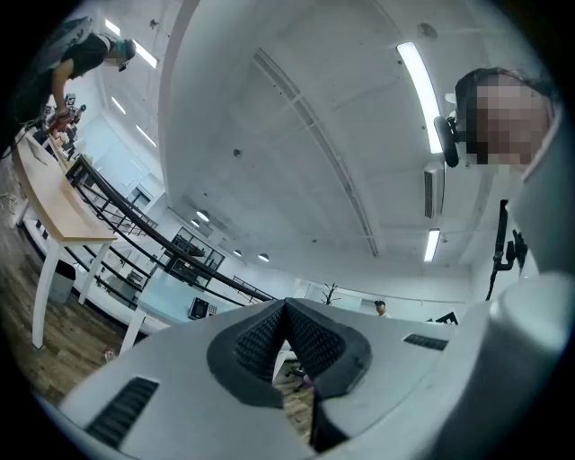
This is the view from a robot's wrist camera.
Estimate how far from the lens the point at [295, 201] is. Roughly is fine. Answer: 149 in.
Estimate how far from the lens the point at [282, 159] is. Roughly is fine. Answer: 112 in.
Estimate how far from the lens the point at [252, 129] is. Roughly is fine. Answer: 97 in.
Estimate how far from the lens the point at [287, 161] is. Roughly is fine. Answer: 111 in.
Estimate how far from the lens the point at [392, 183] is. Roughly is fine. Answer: 83 in.
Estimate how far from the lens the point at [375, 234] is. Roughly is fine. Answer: 133 in.
